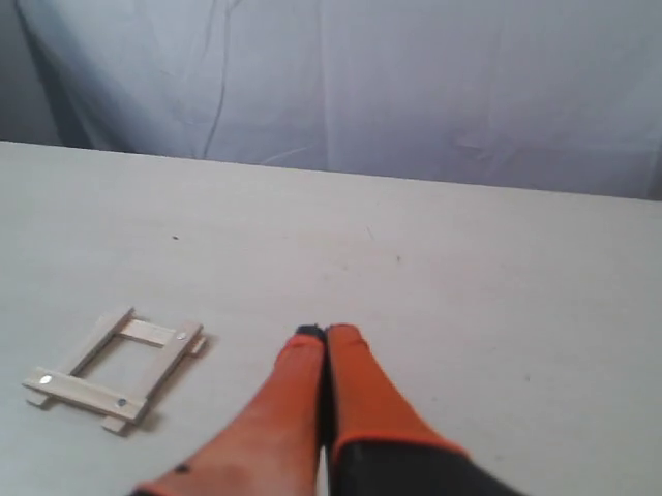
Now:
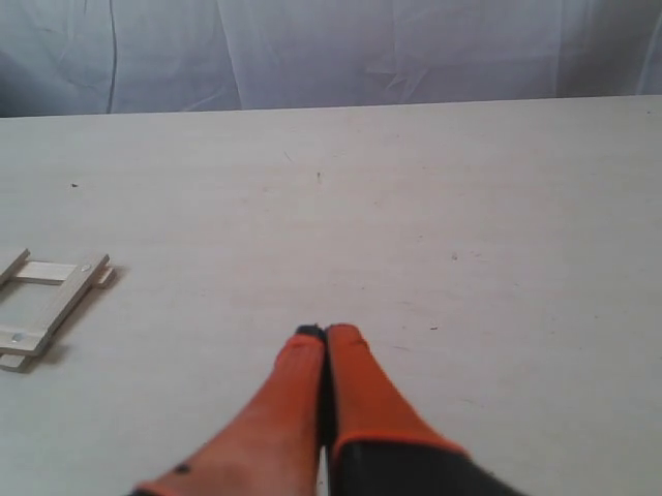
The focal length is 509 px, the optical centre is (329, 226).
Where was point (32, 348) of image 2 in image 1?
[133, 417]
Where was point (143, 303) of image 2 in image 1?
[228, 379]
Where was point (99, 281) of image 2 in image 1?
[193, 350]
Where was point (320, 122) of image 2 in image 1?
[404, 197]
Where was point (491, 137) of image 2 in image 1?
[578, 241]
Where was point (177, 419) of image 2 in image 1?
out of view
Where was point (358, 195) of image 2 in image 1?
[436, 290]
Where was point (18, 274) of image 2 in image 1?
[123, 331]
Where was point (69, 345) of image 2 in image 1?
[163, 414]
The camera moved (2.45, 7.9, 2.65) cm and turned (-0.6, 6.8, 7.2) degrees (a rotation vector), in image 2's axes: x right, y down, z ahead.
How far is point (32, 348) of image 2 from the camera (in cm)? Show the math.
Match in image 1: (133, 417)
Lens distortion: small
Corrected for the turn = (133, 417) rotated by (0.6, -6.8, -7.2) degrees = (88, 449)
Disparity in y = 449 - 348 = 101 px
Pixels from centre = 449 - 226 = 223 px
Depth = (focal length · move down - pixels from centre · move ahead) / disparity = (509 · 7.9 - 223 · 2.65) / 101 = (4021.1 - 590.95) / 101 = 3430.15 / 101 = 34.0 cm
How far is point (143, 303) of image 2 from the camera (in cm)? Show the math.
Match in image 1: (228, 379)
Lens distortion: small
Corrected for the turn = (228, 379) rotated by (0.6, -6.8, -7.2) degrees = (184, 393)
Disparity in y = 393 - 303 = 90 px
Pixels from centre = 393 - 226 = 167 px
Depth = (focal length · move down - pixels from centre · move ahead) / disparity = (509 · 7.9 - 167 · 2.65) / 90 = (4021.1 - 442.55) / 90 = 3578.55 / 90 = 39.8 cm
